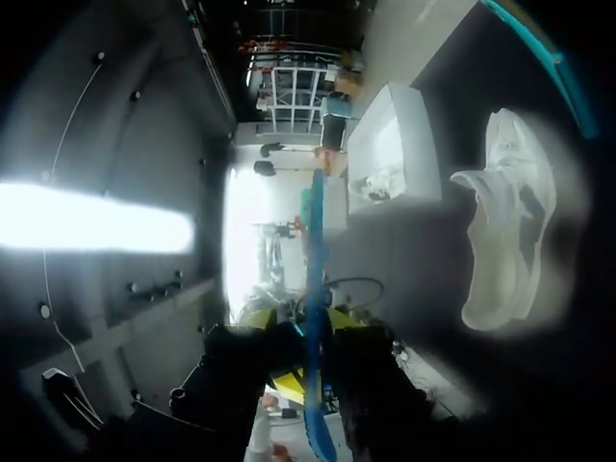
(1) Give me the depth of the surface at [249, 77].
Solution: 11.9 feet
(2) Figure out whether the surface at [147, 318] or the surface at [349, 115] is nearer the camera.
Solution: the surface at [147, 318]
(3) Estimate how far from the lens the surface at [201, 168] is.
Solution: 13.8 feet
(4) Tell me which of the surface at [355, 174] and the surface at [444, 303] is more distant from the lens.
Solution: the surface at [355, 174]
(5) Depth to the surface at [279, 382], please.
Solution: 0.5 feet
